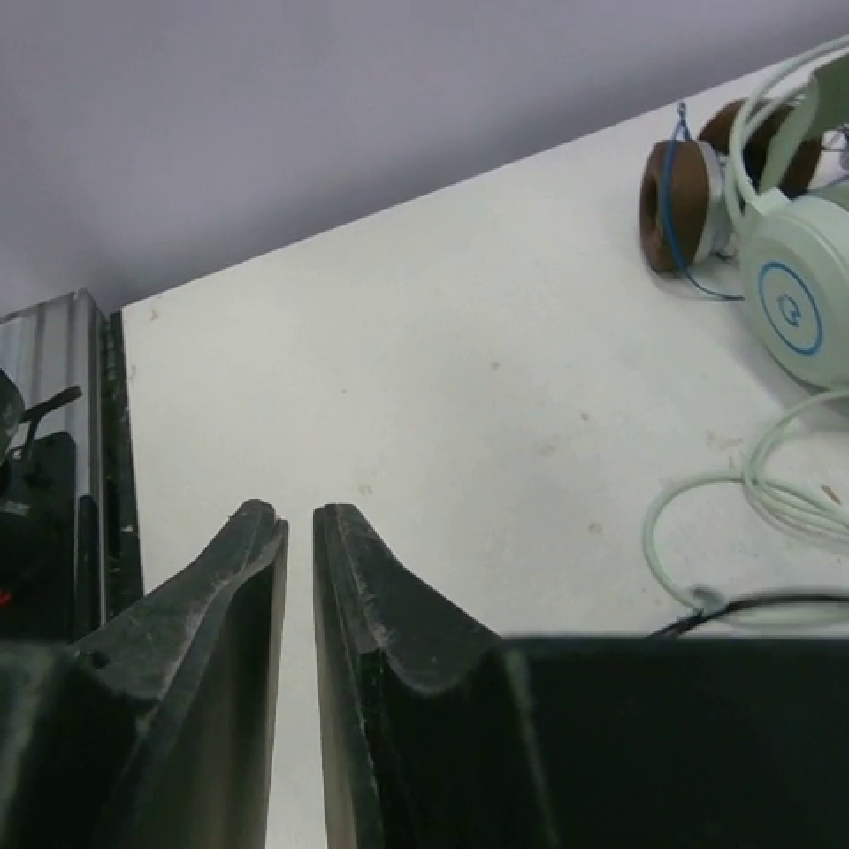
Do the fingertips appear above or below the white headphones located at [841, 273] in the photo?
Below.
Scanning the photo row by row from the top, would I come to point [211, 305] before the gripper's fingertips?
Yes.
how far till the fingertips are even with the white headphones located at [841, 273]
About 192 mm.
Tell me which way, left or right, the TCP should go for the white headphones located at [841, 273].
Right.
